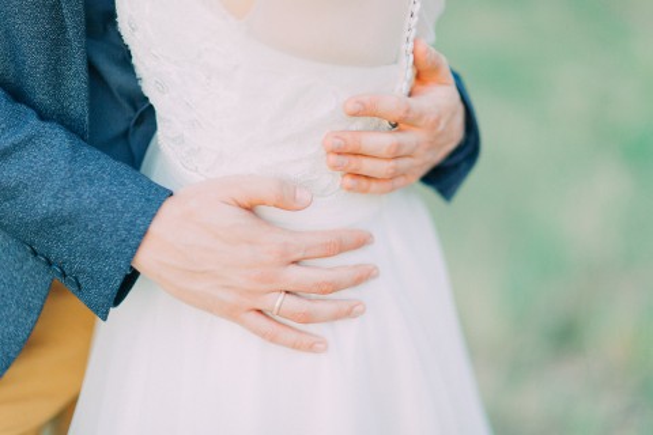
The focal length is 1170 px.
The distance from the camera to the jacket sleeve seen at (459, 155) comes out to 108.3 centimeters.
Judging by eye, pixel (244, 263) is 83.8 centimeters from the camera.
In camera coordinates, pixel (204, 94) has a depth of 84.3 centimeters.
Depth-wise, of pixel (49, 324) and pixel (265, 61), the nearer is pixel (265, 61).
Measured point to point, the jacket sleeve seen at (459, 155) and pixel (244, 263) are 31.8 centimeters apart.
